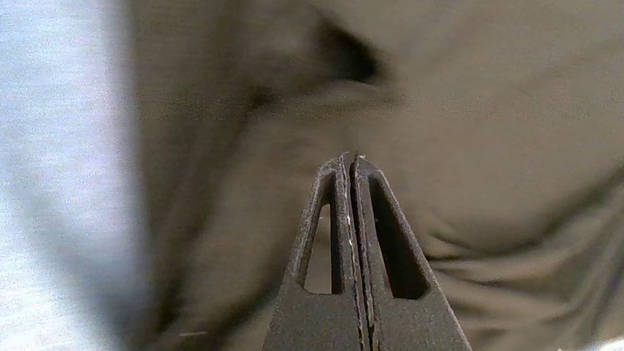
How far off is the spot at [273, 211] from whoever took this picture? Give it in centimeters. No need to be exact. The spot at [273, 211] sits about 17 cm away.
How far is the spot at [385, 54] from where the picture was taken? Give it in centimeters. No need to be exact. The depth is 19 cm.
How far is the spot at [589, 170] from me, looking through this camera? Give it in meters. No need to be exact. The depth is 0.32 m.
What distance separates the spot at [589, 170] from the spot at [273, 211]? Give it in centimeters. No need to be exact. I get 29 cm.
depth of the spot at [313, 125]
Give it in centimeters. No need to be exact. The camera is 18 cm from the spot at [313, 125].
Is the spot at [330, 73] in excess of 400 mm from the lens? No.
